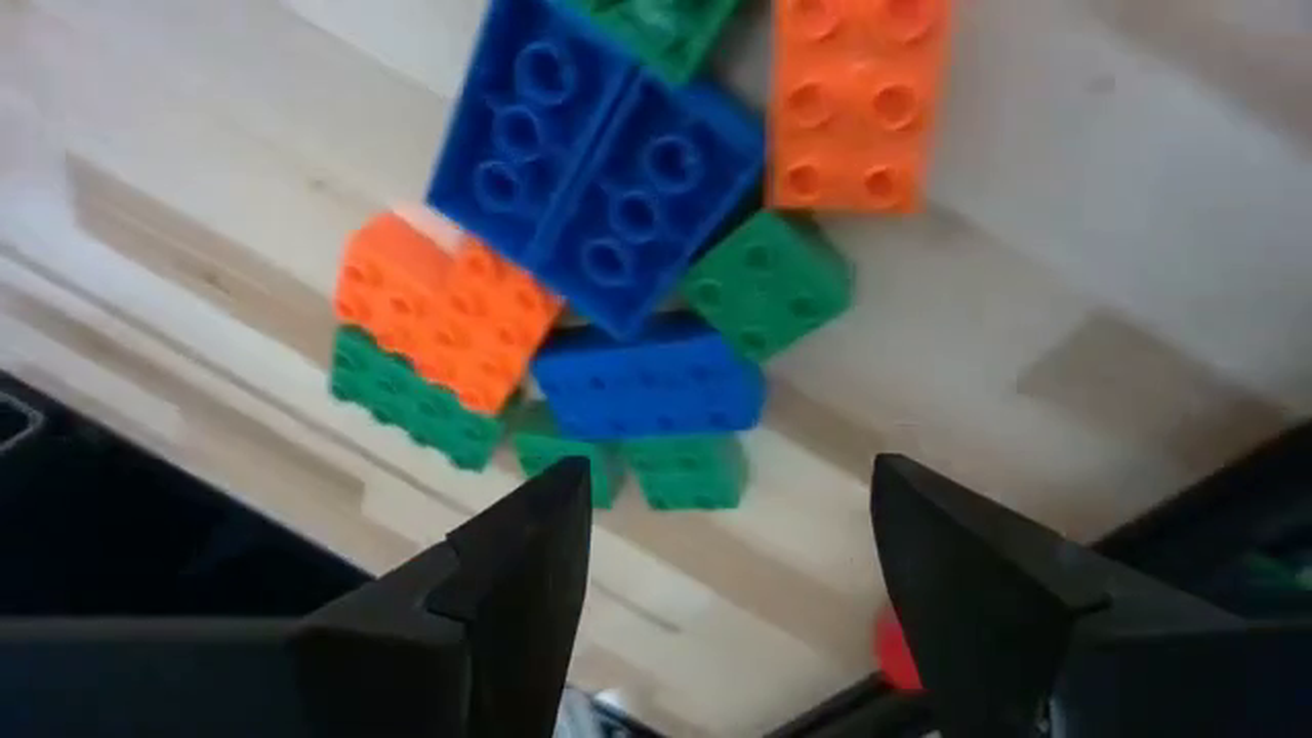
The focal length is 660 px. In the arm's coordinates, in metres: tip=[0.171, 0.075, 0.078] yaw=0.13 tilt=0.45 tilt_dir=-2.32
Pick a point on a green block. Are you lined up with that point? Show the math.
Green block: at (767, 288)
Where the gripper would land: (801, 304)
Offset right in the picture ≈ -0.009 m
Offset up in the picture ≈ 0.003 m
Picture right, in the arm's axes = (cos(yaw), sin(yaw)) = (cos(0.13), sin(0.13)) = (0.992, 0.130)
Picture up, in the arm's axes = (-sin(yaw), cos(yaw)) = (-0.130, 0.992)
Move = offset right × picture right + offset up × picture up = -0.009 × (0.992, 0.130) + 0.003 × (-0.130, 0.992) = (-0.009, 0.002) m
New position = tip + move = (0.171, 0.075) + (-0.009, 0.002) = (0.162, 0.077) m
Distance to move = √((-0.009)² + 0.002²) = 0.009 m
Lined up (within 0.02 m)? 0.009 < 0.02, so yes
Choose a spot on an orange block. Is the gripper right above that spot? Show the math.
Orange block: at (857, 48)
Where the gripper would land: (801, 304)
Offset right in the picture ≈ 0.003 m
Offset up in the picture ≈ 0.057 m
Picture right, in the arm's axes = (cos(yaw), sin(yaw)) = (cos(0.13), sin(0.13)) = (0.992, 0.130)
Picture up, in the arm's axes = (-sin(yaw), cos(yaw)) = (-0.130, 0.992)
Move = offset right × picture right + offset up × picture up = 0.003 × (0.992, 0.130) + 0.057 × (-0.130, 0.992) = (-0.004, 0.057) m
New position = tip + move = (0.171, 0.075) + (-0.004, 0.057) = (0.167, 0.132) m
Distance to move = √((-0.004)² + 0.057²) = 0.057 m
Lined up (within 0.02 m)? 0.057 ≥ 0.02, so no
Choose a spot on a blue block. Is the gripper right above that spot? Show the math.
Blue block: at (663, 386)
Where the gripper would land: (801, 304)
Offset right in the picture ≈ -0.034 m
Offset up in the picture ≈ -0.032 m
Picture right, in the arm's axes = (cos(yaw), sin(yaw)) = (cos(0.13), sin(0.13)) = (0.992, 0.130)
Picture up, in the arm's axes = (-sin(yaw), cos(yaw)) = (-0.130, 0.992)
Move = offset right × picture right + offset up × picture up = -0.034 × (0.992, 0.130) + (-0.032) × (-0.130, 0.992) = (-0.030, -0.036) m
New position = tip + move = (0.171, 0.075) + (-0.030, -0.036) = (0.141, 0.039) m
Distance to move = √((-0.030)² + (-0.036)²) = 0.047 m
Lined up (within 0.02 m)? 0.047 ≥ 0.02, so no
